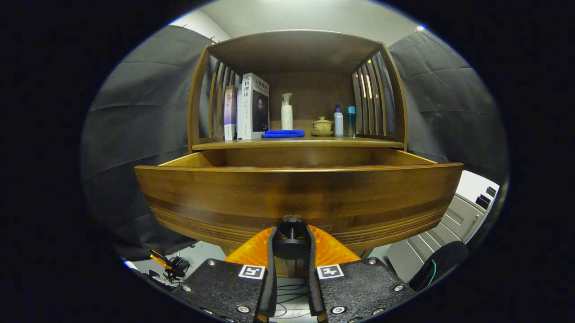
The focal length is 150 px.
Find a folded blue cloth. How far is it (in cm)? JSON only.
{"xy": [283, 133], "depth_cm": 48.7}
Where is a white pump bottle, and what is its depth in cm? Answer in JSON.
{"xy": [286, 112], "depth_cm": 50.9}
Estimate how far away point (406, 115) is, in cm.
26.2
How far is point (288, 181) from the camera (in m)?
0.145
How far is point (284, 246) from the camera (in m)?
0.114
